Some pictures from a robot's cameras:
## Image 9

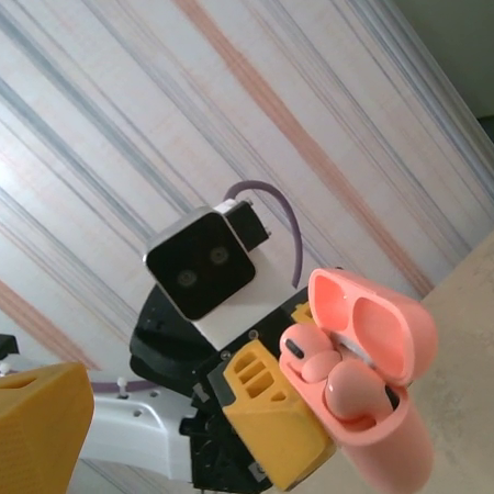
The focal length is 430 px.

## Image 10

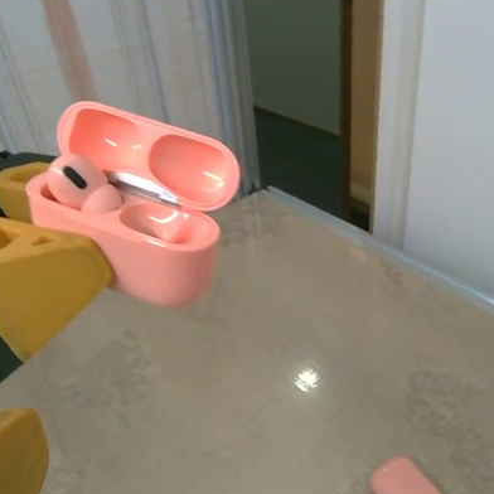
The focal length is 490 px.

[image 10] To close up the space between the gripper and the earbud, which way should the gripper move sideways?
Left.
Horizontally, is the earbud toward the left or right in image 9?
Right.
